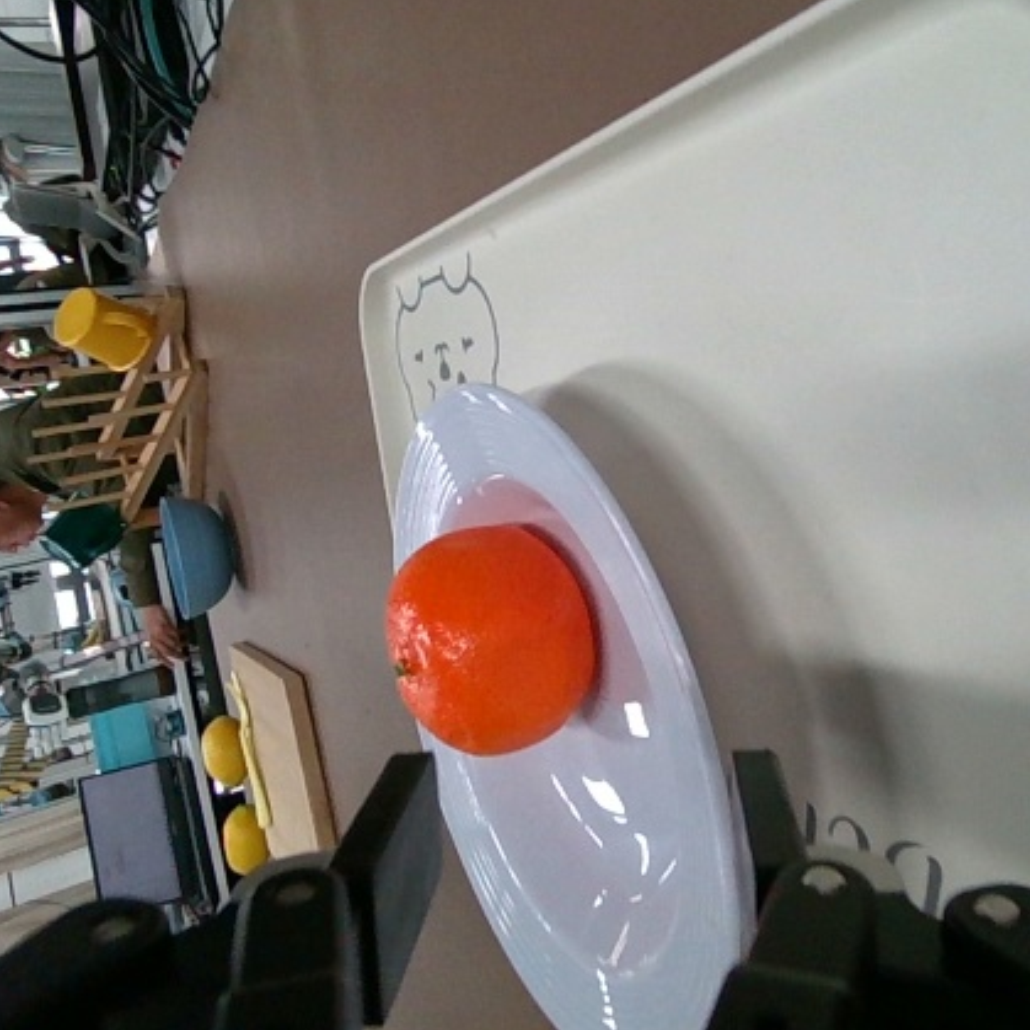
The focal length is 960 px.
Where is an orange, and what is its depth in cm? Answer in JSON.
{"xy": [487, 613], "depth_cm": 29.1}
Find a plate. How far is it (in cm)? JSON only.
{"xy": [598, 837], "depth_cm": 34.6}
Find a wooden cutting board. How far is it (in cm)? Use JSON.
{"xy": [276, 689], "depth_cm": 83.3}
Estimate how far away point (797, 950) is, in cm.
9.9
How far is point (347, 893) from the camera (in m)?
0.116
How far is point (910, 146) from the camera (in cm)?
18.2
